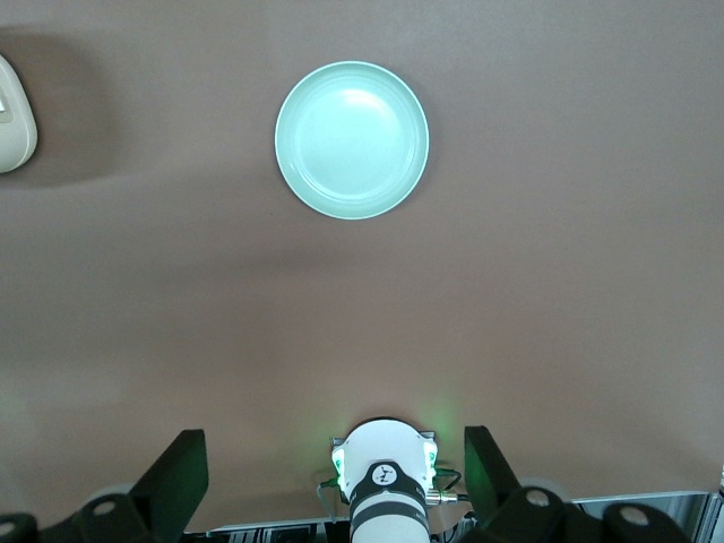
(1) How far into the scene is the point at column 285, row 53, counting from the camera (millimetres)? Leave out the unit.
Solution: 538
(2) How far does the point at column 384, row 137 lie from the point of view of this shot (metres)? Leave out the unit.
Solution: 0.571
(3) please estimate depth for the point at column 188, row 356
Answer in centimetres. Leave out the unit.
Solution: 70.4
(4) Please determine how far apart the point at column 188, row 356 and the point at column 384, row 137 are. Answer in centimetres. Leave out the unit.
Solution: 46.2
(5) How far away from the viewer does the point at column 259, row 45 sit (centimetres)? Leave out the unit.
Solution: 53.4
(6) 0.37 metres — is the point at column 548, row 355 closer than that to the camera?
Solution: no
